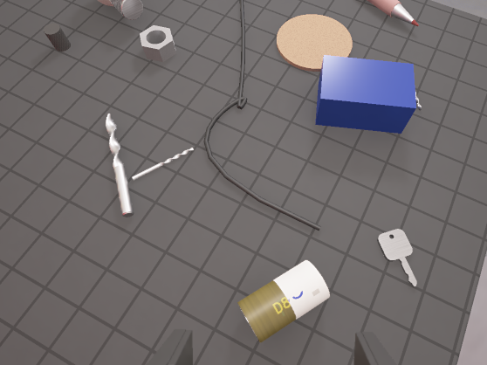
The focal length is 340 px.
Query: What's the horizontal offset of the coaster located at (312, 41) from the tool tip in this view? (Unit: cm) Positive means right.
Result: +4.2
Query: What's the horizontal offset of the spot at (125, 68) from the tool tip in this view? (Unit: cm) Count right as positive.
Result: -16.0
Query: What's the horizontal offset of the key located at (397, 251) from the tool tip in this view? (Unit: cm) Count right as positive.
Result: +10.3
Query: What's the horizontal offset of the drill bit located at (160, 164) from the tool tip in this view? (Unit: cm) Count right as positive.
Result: -10.6
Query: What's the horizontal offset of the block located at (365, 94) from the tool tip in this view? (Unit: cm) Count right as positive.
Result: +8.2
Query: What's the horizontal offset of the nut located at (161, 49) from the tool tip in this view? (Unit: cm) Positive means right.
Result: -11.9
